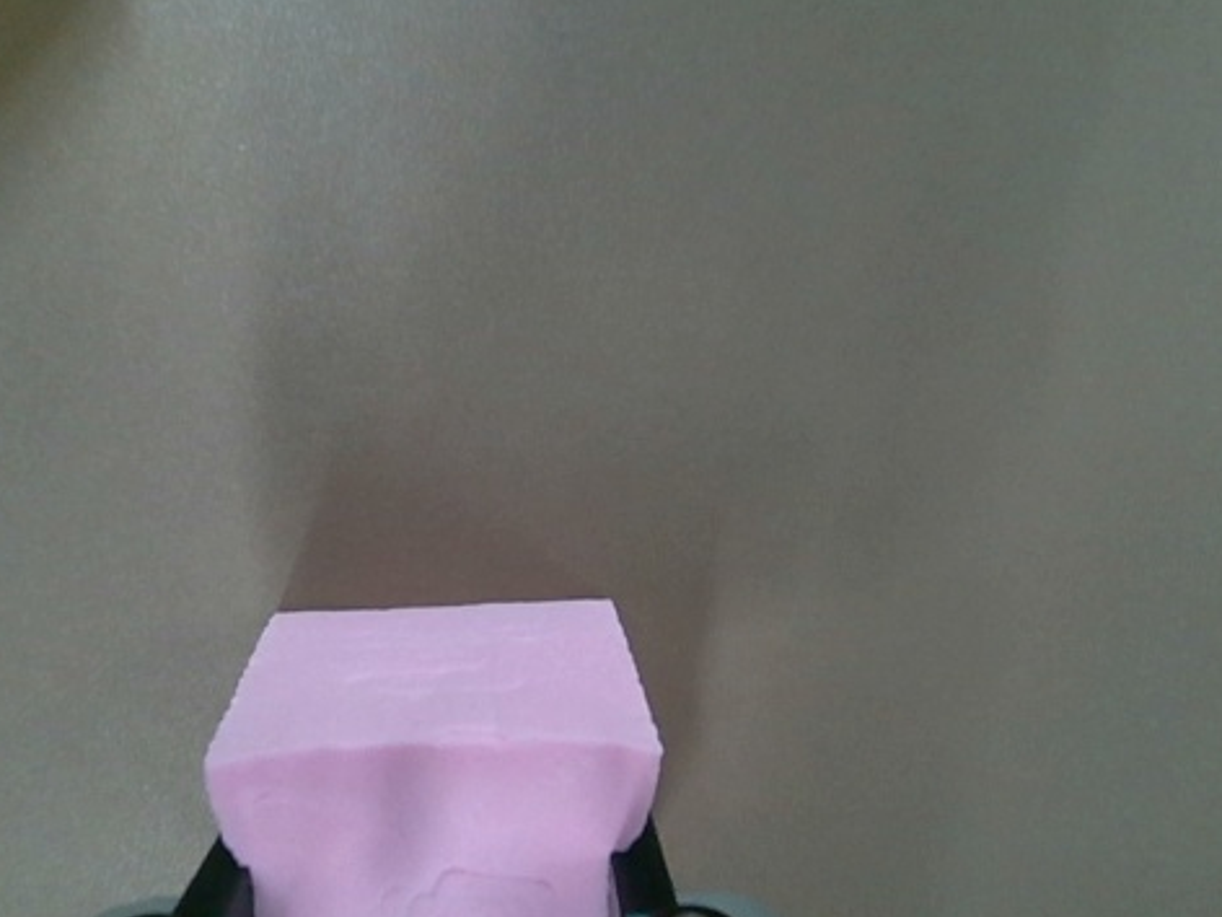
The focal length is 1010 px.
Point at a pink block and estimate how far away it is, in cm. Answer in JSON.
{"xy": [431, 775], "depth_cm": 12.6}
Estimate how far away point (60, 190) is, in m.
0.174
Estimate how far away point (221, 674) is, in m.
0.189
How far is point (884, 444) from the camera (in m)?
0.186
